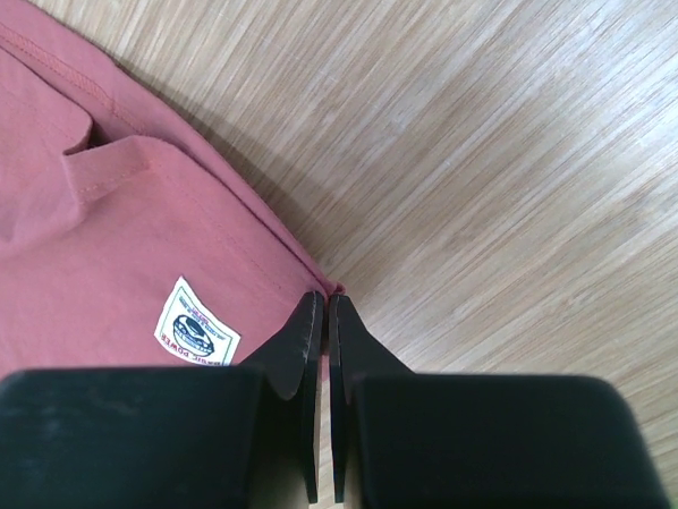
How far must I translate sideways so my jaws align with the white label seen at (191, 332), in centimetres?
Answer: From here, 6.7 cm to the left.
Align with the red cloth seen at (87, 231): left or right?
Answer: Left.
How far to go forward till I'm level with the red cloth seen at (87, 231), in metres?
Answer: I'd say 0.060 m.
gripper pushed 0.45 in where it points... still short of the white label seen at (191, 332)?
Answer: Yes
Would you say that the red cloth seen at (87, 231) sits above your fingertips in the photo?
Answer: Yes.
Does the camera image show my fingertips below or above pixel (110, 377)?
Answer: In the camera image, the fingertips are above pixel (110, 377).
